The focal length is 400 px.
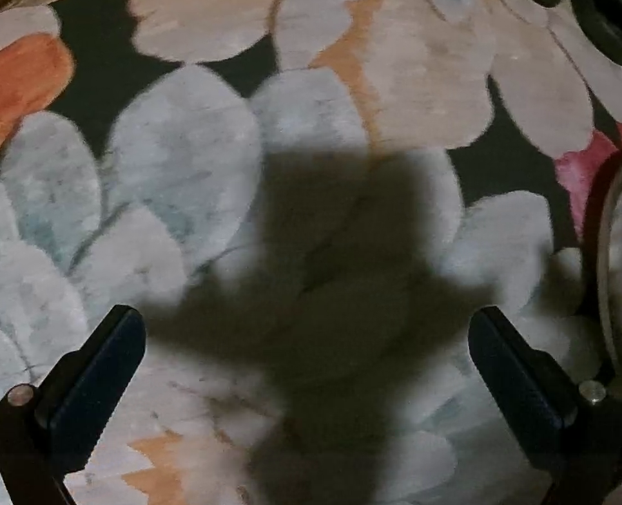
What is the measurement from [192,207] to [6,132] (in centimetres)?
12.1

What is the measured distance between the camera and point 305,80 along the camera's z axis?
0.200 m

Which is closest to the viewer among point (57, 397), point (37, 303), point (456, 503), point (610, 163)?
point (57, 397)

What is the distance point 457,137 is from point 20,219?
24.7 cm

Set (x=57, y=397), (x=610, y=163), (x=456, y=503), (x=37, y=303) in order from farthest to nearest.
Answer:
1. (x=610, y=163)
2. (x=456, y=503)
3. (x=37, y=303)
4. (x=57, y=397)

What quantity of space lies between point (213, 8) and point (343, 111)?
0.100 m

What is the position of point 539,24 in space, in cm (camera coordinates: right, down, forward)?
(18.8, -17.8, 24.4)

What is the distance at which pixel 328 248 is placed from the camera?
195mm

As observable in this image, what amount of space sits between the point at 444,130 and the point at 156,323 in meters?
0.187

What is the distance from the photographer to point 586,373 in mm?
221

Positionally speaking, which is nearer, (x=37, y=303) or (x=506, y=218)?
(x=37, y=303)

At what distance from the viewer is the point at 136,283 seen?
0.578ft

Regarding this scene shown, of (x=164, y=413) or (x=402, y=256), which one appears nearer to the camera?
(x=164, y=413)

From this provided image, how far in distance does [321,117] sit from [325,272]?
8.1 cm

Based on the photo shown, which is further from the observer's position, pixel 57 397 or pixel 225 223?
pixel 225 223

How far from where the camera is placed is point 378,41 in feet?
0.694

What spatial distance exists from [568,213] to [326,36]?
0.196 meters

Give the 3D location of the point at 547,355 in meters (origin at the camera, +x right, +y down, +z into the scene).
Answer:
(0.058, 0.028, 0.084)

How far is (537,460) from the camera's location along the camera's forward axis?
0.068 m

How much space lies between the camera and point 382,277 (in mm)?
199

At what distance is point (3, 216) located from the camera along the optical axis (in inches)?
6.42

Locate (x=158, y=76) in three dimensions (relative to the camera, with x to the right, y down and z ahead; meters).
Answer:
(-0.082, -0.091, 0.185)

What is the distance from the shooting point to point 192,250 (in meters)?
0.183
